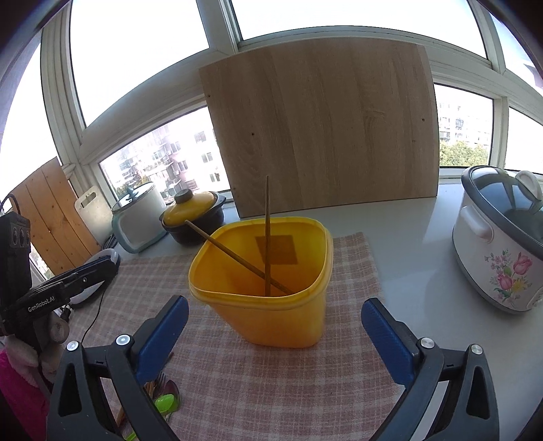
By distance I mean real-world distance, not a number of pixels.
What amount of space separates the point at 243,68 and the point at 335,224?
414mm

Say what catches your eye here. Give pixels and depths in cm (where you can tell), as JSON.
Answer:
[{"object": "container", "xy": [271, 305], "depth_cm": 15.9}, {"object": "flowered cooker", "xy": [499, 244]}]

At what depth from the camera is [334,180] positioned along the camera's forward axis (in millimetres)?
468

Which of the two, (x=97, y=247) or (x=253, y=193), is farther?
(x=97, y=247)

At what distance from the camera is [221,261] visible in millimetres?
257

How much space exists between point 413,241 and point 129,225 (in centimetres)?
69.9

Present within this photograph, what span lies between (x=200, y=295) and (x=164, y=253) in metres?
0.400

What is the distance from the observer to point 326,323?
0.895 feet

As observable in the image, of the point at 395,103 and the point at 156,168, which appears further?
the point at 156,168

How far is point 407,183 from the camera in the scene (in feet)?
1.431

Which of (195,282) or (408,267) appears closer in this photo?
(195,282)

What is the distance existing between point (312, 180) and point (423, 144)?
0.997ft

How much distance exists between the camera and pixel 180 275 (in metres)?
0.424

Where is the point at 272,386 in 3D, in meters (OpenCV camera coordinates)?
(-0.001, 0.192, 0.215)

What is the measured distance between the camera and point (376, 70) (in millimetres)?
307

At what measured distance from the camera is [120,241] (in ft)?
1.568

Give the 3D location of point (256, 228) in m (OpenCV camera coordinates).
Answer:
(-0.021, -0.009, 0.262)

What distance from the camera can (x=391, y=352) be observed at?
2.73 inches
